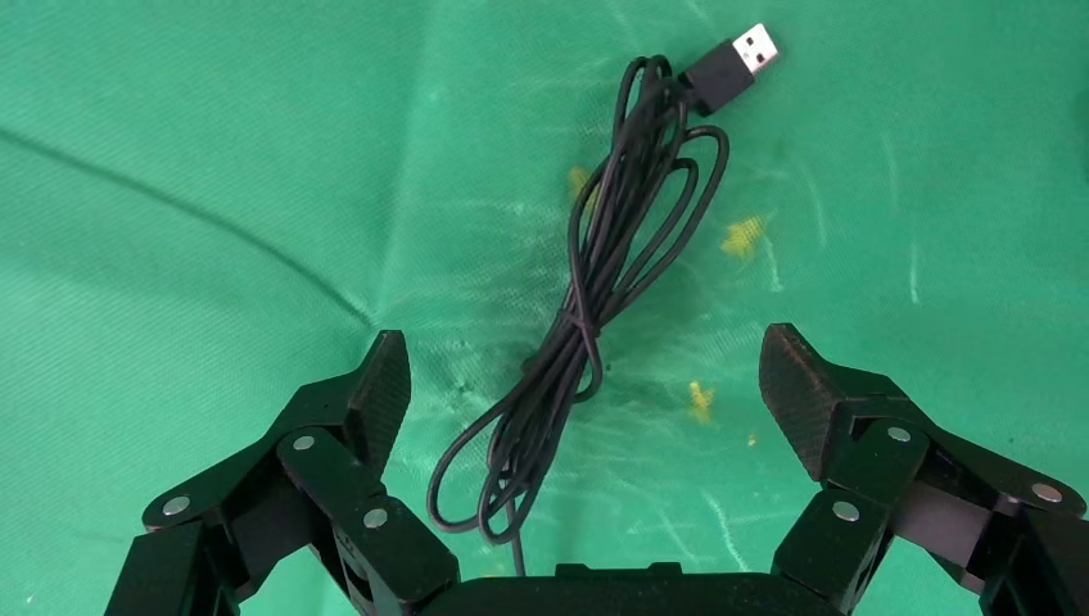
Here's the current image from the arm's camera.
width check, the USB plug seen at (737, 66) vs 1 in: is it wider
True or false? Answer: False
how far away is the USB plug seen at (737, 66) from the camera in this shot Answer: Around 6.4 in
